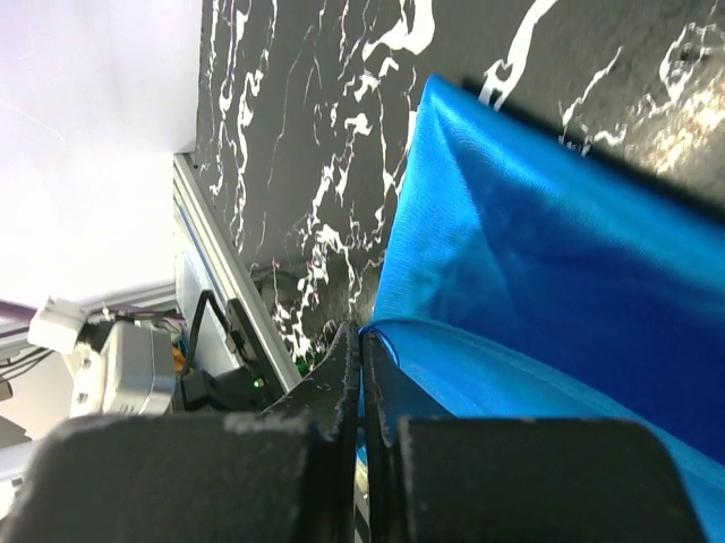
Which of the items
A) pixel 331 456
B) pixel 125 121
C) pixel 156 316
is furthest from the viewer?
pixel 156 316

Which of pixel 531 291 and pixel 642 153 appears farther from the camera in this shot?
pixel 531 291

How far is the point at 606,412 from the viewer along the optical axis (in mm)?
142

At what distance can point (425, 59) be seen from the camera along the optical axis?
18.4 centimetres

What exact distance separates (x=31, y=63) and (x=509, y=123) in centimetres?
44.3

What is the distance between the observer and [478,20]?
0.16 meters

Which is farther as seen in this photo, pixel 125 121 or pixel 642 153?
pixel 125 121

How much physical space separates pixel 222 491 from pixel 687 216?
0.13 metres

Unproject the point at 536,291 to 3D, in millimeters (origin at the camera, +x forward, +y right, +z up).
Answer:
(161, 61, -5)

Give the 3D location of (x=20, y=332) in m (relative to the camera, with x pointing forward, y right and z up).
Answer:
(0.634, -0.501, -0.081)

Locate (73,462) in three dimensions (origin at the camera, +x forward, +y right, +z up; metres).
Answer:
(0.031, -0.021, -0.013)

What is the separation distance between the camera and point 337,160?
0.839 ft

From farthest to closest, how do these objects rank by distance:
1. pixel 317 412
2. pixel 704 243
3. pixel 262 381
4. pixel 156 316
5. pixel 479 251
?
pixel 156 316 → pixel 262 381 → pixel 479 251 → pixel 704 243 → pixel 317 412

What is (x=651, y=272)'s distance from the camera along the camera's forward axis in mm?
123

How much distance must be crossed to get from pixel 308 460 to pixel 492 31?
164 millimetres

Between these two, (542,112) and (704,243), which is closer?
(704,243)

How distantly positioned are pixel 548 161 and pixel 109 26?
42.9 centimetres

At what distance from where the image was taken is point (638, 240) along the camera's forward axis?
0.12 meters

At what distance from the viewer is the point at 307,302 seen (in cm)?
33.4

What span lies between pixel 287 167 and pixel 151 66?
25.0cm

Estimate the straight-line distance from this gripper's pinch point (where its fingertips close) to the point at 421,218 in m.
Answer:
0.07

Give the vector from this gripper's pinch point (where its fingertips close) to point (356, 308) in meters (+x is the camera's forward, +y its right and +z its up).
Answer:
(0.130, -0.005, -0.001)

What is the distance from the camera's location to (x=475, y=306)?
0.619 ft

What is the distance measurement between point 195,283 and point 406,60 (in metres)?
0.49

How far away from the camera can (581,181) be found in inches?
5.28

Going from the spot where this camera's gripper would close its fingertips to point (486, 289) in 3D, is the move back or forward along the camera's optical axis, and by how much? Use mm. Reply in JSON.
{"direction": "forward", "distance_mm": 31}

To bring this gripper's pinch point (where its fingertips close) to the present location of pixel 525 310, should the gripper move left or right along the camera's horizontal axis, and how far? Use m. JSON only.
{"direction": "right", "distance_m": 0.061}
